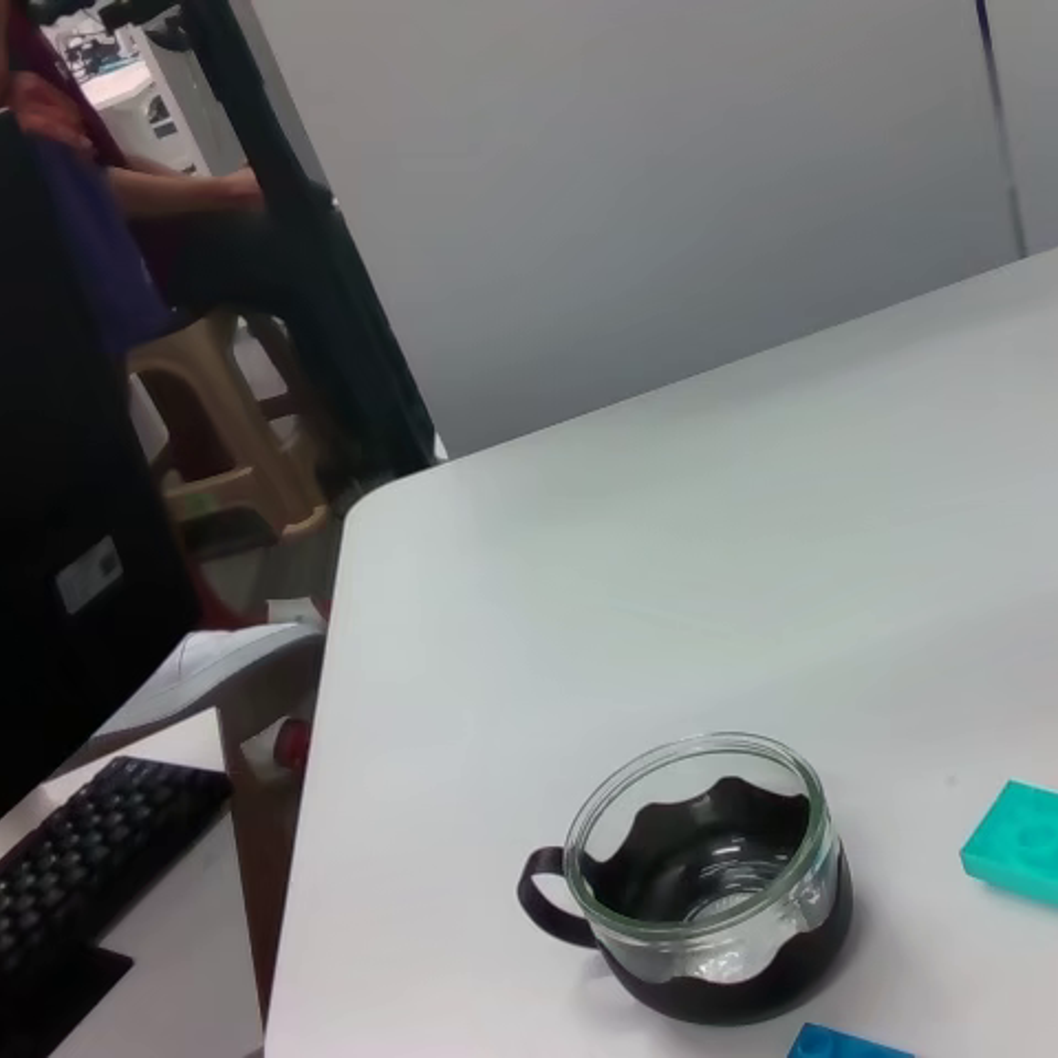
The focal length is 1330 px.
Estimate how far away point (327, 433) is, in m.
2.597
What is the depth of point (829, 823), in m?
0.353
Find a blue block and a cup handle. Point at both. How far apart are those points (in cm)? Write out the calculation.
Blue block: at (1037, 847), depth ~ 36.8 cm
Cup handle: at (567, 926), depth ~ 39.3 cm
Gap across the image ~ 13.3 cm
Depth gap = 39.3 - 36.8 = 2.5 cm
Total distance = sqrt(gap across the image**2 + depth gap**2) = sqrt(13.3**2 + 2.5**2) = 13.5 cm
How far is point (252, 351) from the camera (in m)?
2.676
